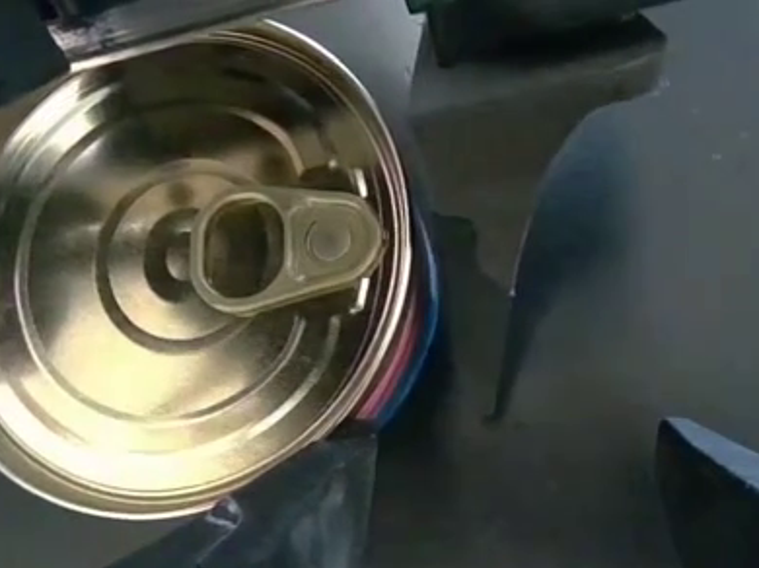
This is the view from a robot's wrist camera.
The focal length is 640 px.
Prompt: How much further along its pointing direction must the tool tip go to reach the level of the pull-tab lid seen at (162, 261), in mm? Just the number.
Response: 21

Prompt: Would you say the pull-tab lid seen at (162, 261) is left or right of the gripper?
Response: left

Prompt: Figure out if the end effector must move up or down in its own image frame to point at the pull-tab lid seen at (162, 261).
Response: up

